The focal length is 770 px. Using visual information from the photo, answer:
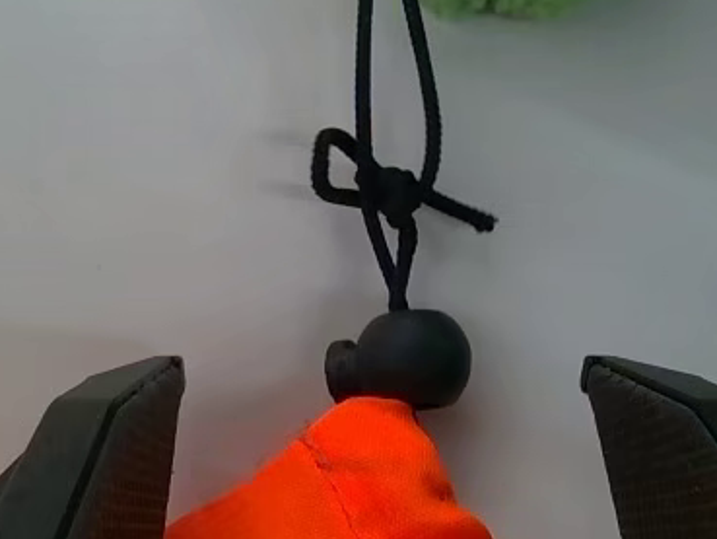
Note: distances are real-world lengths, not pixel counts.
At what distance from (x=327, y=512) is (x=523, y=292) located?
0.185ft

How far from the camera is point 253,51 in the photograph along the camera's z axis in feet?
0.468

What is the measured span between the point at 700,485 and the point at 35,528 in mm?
63

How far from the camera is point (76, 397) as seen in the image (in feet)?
0.256

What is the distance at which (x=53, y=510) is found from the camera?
6.3 centimetres

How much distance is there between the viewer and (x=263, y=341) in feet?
0.405

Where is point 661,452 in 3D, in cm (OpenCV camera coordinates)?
(3.3, 2.0, 8.5)

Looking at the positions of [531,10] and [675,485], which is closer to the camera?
[675,485]

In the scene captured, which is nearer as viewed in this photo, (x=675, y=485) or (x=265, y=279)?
(x=675, y=485)

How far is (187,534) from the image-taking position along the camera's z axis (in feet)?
0.330

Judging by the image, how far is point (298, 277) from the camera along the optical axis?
0.425 feet

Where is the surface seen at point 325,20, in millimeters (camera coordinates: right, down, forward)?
(-7, -47, 149)

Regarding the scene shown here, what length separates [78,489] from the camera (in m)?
0.065

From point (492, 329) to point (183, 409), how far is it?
55 mm

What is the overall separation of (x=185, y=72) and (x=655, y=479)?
0.331 ft

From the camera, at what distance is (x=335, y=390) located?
11.9 cm

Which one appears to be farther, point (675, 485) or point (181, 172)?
point (181, 172)

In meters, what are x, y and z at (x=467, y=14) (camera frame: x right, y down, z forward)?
(0.022, -0.051, 0.159)

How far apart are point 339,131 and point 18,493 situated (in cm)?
8.7

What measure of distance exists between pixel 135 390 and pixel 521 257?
80mm

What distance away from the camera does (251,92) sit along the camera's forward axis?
0.140 meters
